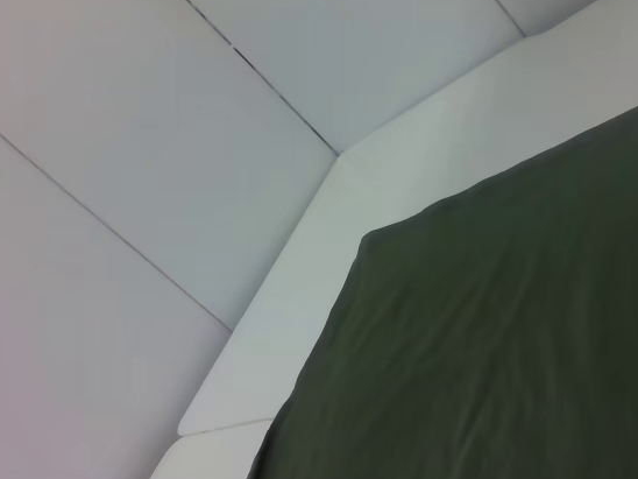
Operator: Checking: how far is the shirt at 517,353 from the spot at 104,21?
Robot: about 778 mm
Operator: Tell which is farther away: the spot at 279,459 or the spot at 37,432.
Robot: the spot at 37,432
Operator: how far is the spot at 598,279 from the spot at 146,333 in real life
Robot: about 636 mm
